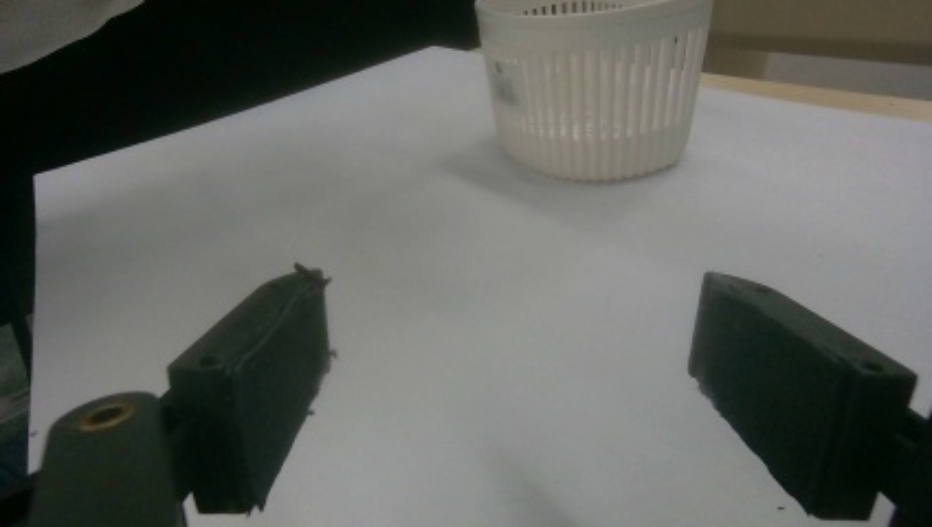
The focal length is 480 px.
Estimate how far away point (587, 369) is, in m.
0.196
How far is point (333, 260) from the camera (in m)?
0.283
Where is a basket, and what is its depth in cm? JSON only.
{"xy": [594, 84], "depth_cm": 27.3}
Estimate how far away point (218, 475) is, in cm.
6.7
